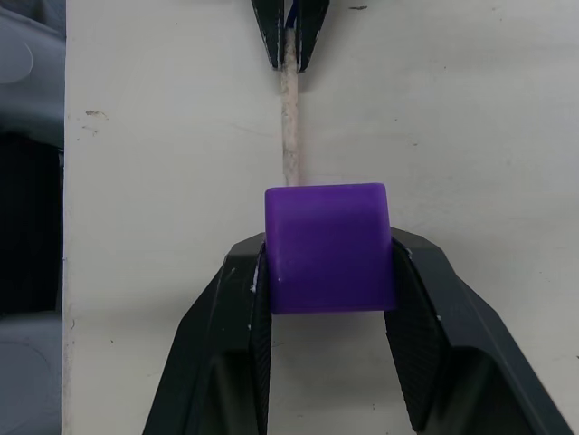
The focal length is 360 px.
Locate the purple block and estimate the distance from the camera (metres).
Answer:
(327, 246), 0.079 metres

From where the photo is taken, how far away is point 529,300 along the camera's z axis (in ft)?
0.329

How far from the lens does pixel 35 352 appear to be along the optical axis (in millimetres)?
231

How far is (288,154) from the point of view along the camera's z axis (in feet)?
0.360

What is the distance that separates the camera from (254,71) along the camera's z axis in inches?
4.57

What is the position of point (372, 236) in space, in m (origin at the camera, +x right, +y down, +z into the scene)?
(0.019, 0.005, 0.080)

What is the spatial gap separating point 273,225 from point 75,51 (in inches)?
3.93

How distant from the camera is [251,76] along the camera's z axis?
116 millimetres

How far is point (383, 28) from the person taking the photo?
0.120m

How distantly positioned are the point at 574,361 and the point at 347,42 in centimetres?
11.7

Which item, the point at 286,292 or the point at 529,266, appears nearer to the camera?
the point at 286,292

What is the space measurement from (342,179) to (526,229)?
0.057 m

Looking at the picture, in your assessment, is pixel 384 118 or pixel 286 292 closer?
pixel 286 292

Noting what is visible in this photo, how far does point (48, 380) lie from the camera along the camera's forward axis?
231 mm

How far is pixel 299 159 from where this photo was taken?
109mm

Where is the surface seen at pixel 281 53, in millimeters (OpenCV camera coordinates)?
(-2, -52, 114)

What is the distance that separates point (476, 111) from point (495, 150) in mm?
14

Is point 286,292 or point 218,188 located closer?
point 286,292
